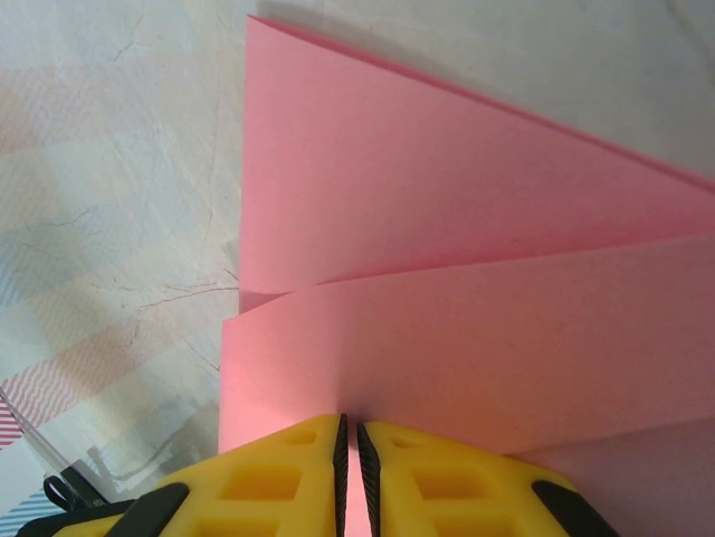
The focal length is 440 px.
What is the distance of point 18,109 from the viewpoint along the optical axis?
13.1 centimetres

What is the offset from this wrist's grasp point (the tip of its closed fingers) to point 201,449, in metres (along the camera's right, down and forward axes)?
(-0.057, 0.031, 0.068)

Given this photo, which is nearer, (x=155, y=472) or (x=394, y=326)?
(x=394, y=326)

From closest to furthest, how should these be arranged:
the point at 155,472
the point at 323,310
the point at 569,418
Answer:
the point at 569,418 < the point at 323,310 < the point at 155,472

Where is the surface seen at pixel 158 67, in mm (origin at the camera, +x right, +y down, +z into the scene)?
(-37, -38, 82)

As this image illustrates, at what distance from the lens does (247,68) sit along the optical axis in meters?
0.069

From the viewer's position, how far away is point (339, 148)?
6.4 centimetres

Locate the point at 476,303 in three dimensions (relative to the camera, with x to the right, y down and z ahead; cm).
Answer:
(1.7, 0.5, 6.1)

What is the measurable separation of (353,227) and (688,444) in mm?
51

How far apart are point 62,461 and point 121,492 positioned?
18.4 centimetres

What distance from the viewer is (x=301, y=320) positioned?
0.087m

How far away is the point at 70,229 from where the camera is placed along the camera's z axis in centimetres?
14.8

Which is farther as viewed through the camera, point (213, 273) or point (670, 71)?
point (213, 273)

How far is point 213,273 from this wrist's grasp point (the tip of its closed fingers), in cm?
4.9

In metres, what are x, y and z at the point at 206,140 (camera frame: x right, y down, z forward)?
(-0.028, -0.024, 0.083)

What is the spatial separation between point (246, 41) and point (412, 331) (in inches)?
2.04

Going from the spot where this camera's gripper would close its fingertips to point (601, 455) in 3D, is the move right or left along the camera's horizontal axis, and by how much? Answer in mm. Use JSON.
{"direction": "right", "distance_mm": 33}

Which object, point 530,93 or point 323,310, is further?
point 323,310

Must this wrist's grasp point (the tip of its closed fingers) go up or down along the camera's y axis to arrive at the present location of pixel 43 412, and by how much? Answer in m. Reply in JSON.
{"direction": "down", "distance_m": 0.091}

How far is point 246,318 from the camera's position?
0.100m

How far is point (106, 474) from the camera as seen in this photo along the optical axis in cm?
32.0

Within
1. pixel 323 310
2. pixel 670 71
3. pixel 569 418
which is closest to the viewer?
pixel 670 71

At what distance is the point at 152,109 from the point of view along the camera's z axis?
3.50 inches

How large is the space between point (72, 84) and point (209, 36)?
56mm

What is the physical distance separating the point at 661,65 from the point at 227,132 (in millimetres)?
64

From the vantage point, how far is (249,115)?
0.239 feet
